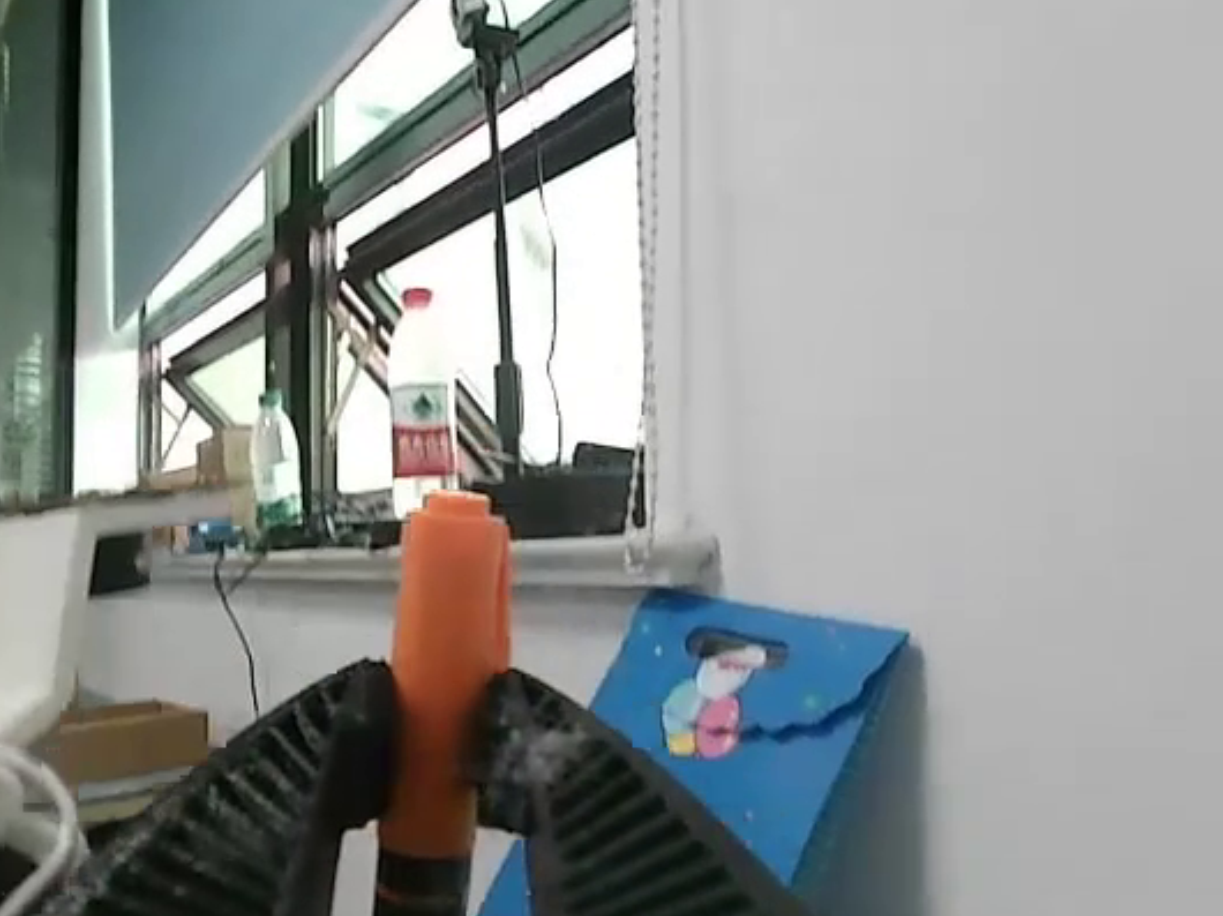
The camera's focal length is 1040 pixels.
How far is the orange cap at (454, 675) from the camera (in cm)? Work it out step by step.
Actual size ~ 1.2 cm
Opposite edges: (393, 671), (490, 678)
Size in the image = sqrt((490 - 393)**2 + (678 - 671)**2) = 97 px
Depth = focal length * actual size / size in the image = 1040 * 1.2 / 97 = 12.9 cm
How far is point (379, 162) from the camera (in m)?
1.34
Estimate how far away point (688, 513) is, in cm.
63.4
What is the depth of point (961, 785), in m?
0.49
